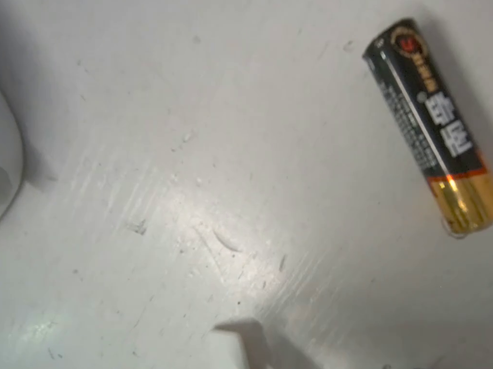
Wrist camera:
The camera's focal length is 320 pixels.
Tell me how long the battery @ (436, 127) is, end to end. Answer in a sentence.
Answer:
Judging from the image, the battery @ (436, 127) is about 2.0 inches long.
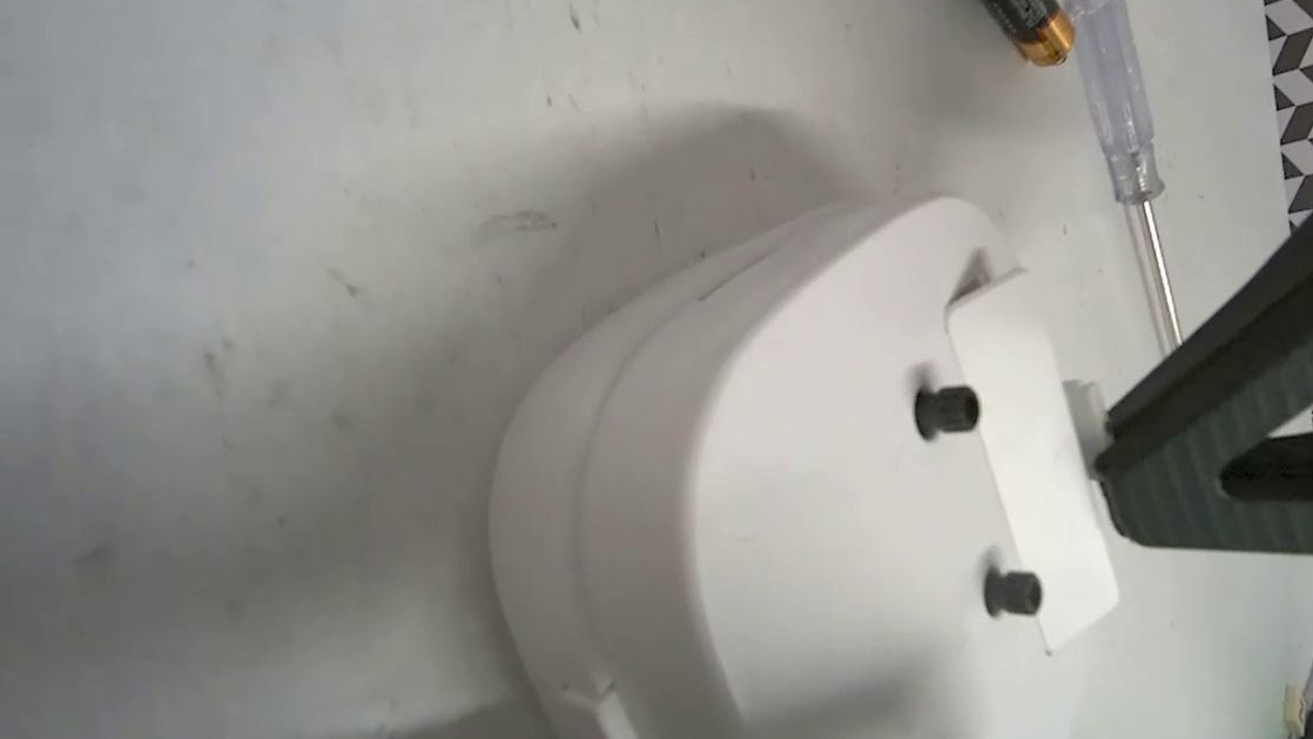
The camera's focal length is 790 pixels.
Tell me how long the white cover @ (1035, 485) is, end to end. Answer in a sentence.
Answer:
Judging from the image, the white cover @ (1035, 485) is about 2.3 inches long.
